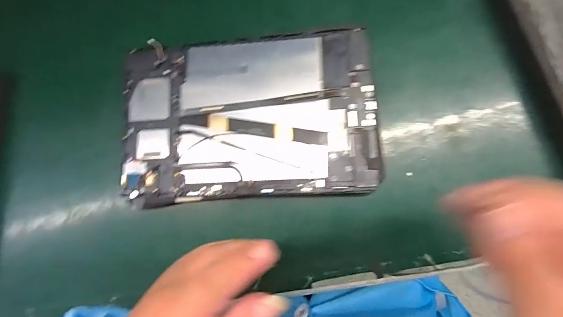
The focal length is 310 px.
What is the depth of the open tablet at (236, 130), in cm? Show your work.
Edge pixels: (126, 125), (378, 108)
True size ≈ 23.9 cm
Size in the image = sqrt((378 - 126)^2 + (125 - 108)^2) = 253 px
Depth = focal length * true size / size in the image = 310 * 23.9 / 253 = 29.3 cm
